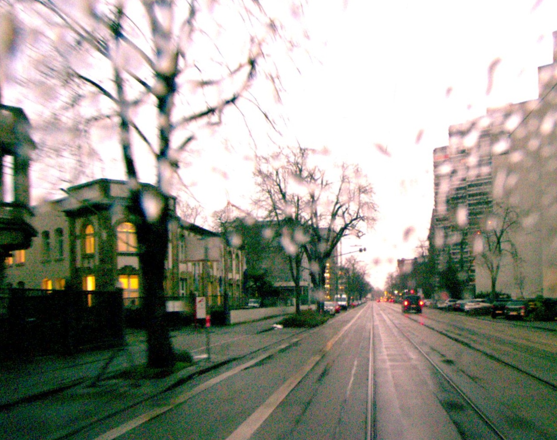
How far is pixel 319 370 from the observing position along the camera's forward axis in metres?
9.36

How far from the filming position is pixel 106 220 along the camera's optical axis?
29.9 metres

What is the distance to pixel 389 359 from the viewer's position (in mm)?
10162

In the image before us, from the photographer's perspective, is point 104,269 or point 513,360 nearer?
point 513,360

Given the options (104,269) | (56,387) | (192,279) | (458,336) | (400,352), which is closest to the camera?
(56,387)

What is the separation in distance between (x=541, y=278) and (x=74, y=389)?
163 feet

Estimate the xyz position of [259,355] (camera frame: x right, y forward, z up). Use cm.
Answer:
(-57, 1308, -436)

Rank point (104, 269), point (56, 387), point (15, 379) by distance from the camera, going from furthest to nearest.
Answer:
point (104, 269) > point (15, 379) > point (56, 387)

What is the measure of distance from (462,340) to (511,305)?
1401 centimetres

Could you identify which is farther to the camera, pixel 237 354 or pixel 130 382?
pixel 237 354

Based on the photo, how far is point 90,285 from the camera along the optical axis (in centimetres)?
3129

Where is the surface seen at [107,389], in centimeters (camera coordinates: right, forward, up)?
(-334, 875, -347)

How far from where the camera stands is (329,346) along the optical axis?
1450 centimetres

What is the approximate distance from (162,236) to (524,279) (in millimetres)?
48146

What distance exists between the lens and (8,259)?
20.7m

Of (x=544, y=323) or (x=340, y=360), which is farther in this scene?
(x=544, y=323)

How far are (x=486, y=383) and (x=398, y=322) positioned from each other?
1967cm

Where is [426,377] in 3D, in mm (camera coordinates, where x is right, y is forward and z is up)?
(3026, 7584, -3196)

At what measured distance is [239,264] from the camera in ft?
160

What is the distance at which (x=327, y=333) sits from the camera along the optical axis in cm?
2057

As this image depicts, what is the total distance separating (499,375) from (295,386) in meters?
4.17

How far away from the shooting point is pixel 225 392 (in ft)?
25.8

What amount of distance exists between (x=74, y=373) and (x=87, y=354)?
328 cm
